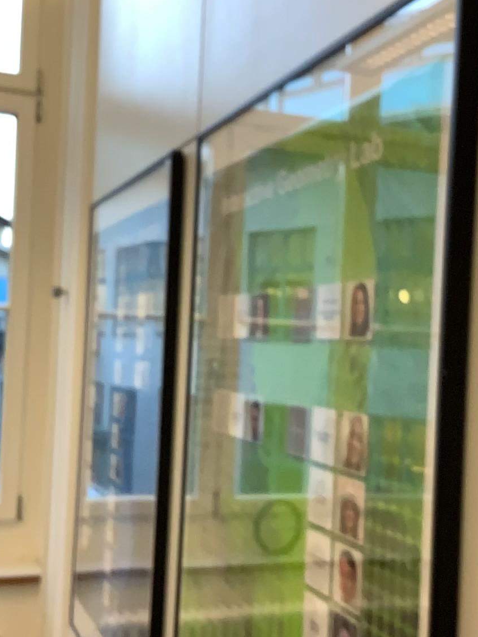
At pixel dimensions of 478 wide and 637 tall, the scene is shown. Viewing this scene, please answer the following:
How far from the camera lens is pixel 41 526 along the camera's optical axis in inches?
132

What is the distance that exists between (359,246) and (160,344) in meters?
0.87

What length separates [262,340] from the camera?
1446 mm

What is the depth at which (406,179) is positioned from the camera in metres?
1.06

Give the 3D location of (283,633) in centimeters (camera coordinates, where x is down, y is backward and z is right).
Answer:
(45, -132, 6)

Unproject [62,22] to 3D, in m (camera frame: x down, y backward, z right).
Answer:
(-1.04, -3.23, -0.62)

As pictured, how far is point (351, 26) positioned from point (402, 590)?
2.42ft

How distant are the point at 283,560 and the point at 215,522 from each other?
0.31 m

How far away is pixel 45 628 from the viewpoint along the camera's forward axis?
3.08 meters

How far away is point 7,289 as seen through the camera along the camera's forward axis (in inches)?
141

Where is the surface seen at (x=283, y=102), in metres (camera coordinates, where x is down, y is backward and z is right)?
(-0.34, -1.43, 0.07)

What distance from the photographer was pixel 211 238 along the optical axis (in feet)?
5.65

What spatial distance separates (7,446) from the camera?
11.5ft

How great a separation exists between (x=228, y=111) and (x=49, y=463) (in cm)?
164

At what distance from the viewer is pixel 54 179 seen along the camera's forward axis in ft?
10.5

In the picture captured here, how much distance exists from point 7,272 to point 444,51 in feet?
9.24

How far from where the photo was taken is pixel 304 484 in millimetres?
1280

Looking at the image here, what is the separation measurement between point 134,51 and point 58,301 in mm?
884
